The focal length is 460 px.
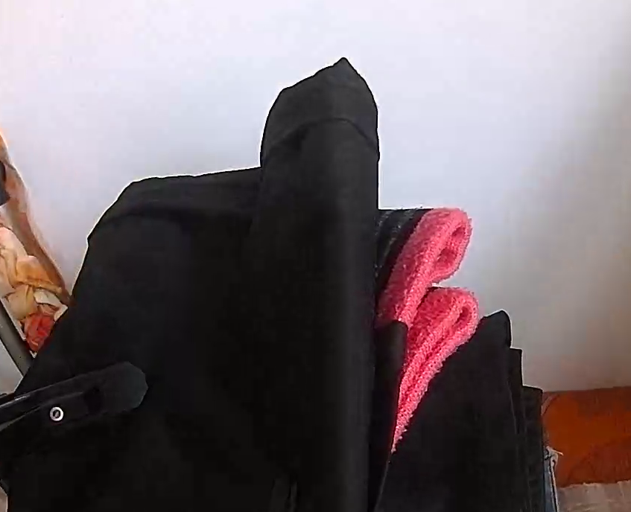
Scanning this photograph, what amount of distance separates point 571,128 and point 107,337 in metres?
0.246

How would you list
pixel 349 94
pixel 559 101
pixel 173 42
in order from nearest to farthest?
pixel 349 94
pixel 559 101
pixel 173 42

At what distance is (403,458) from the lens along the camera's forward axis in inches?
5.79

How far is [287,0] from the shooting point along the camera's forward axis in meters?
0.213

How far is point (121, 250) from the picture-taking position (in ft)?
0.635

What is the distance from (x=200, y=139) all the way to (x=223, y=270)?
0.117 meters

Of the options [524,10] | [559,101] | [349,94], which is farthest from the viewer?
[559,101]

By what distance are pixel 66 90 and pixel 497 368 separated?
29.3cm

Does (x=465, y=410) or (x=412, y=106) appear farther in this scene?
(x=412, y=106)

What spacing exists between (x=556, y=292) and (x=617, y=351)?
8.0cm

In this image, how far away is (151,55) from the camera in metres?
0.240

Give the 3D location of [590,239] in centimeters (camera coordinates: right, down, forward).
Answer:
(16.4, -1.9, 24.4)

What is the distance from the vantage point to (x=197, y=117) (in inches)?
10.17

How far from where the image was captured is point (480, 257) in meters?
0.271

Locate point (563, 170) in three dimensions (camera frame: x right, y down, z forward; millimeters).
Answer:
(135, -55, 229)

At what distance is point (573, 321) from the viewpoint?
27.9 cm

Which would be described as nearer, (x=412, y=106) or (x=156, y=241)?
(x=156, y=241)

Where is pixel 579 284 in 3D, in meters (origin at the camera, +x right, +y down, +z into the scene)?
(0.169, 0.010, 0.263)

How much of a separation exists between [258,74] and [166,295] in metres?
0.133

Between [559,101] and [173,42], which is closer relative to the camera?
[559,101]

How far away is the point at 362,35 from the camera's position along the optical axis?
21.7 cm

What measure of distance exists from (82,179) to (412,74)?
8.83 inches

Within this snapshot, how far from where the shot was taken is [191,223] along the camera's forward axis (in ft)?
0.640
